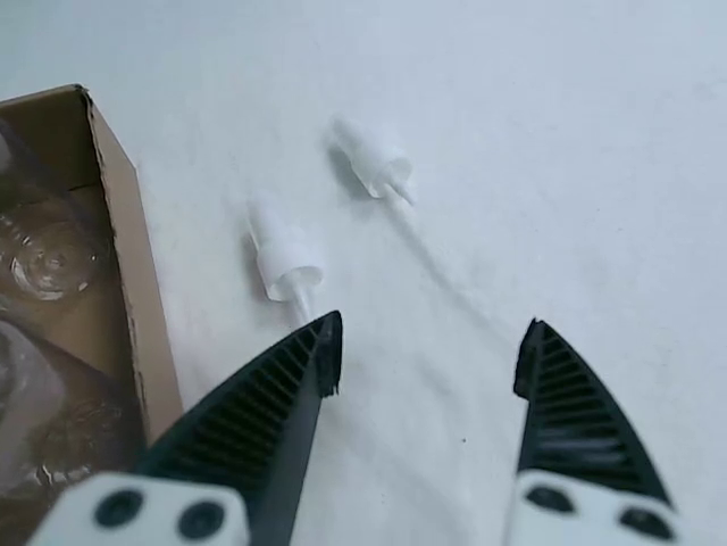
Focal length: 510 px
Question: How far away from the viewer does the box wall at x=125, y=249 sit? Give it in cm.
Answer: 18.4

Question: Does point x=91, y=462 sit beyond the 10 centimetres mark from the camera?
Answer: Yes

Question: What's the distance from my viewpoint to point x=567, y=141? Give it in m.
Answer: 0.276

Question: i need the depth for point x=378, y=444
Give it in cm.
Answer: 19.3

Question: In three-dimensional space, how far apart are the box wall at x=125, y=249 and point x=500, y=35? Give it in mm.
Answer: 261

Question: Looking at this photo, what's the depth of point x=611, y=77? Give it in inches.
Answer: 12.0

